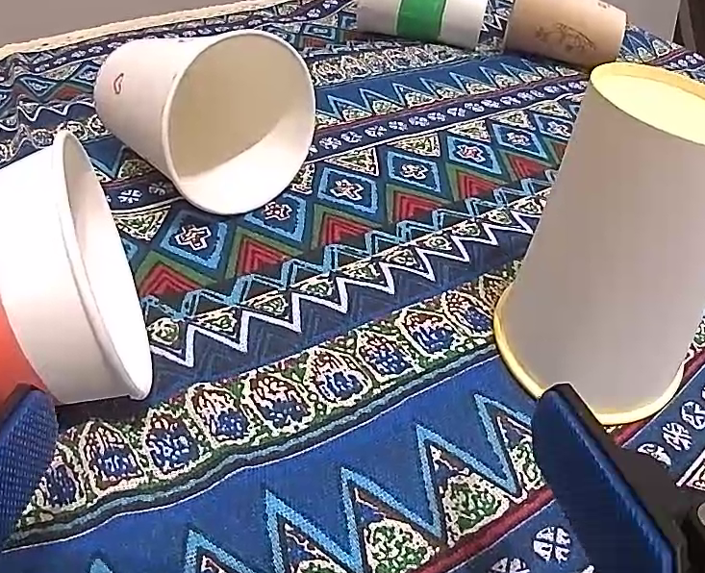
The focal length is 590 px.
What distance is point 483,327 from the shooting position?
20.1cm

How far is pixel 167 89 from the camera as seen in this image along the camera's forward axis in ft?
0.64

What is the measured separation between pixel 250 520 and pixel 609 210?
4.74 inches

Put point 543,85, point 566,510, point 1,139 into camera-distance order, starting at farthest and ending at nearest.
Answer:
point 543,85
point 1,139
point 566,510

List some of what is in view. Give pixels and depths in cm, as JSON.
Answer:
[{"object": "counter", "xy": [293, 569], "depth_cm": 13.2}, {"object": "brown cup", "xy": [566, 24], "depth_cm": 37.9}, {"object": "plain white cup", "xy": [215, 125], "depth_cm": 24.3}]

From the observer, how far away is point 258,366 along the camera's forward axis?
180mm

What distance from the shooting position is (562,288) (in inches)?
6.43

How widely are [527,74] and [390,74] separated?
101 mm

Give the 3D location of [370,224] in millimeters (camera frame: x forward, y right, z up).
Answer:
(242, 8, 25)

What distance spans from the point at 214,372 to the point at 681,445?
150 mm

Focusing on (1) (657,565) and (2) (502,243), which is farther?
(2) (502,243)

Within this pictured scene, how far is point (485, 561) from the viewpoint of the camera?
0.14 m

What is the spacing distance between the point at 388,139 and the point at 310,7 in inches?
9.55

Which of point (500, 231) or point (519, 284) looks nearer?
point (519, 284)

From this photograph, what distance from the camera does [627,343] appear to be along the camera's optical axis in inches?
6.19

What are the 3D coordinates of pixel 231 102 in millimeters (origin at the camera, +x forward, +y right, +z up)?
(237, -50, 77)

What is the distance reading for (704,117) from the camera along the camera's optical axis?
5.28 inches

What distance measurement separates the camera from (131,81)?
22.2 cm
